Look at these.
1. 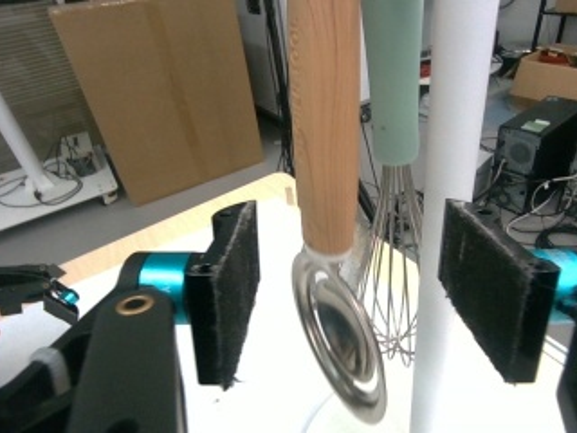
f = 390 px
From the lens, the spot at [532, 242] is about 141.6 cm away.
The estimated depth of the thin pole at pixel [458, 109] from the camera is 12.8 cm.
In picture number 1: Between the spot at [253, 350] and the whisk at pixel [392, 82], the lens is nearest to the whisk at pixel [392, 82].
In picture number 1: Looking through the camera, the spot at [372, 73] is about 16.6 cm away.
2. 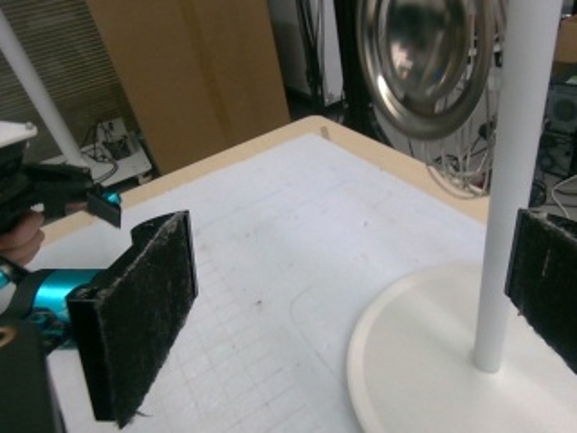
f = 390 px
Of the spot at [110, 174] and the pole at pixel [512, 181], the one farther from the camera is the spot at [110, 174].
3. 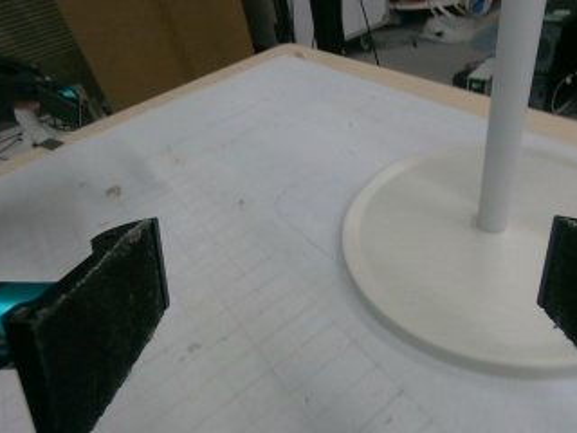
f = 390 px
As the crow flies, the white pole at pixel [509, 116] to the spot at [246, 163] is 26.6 cm.
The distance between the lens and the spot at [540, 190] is 27.4 cm.
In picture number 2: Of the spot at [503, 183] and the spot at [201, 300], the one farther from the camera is the spot at [201, 300].
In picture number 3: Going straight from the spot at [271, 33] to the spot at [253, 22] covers 15.7 cm.
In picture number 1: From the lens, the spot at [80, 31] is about 155.1 cm away.
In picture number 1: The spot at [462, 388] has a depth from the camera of 37.4 cm.
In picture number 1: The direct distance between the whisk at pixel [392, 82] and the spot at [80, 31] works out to 175.5 cm.
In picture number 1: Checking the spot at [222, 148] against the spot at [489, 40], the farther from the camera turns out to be the spot at [222, 148].
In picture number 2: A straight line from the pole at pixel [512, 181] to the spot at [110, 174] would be 215.5 cm long.
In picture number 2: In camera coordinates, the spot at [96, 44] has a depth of 220.6 cm.
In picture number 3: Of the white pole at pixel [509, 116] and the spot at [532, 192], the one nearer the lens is the white pole at pixel [509, 116].
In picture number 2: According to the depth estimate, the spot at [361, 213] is 47.5 cm from the camera.
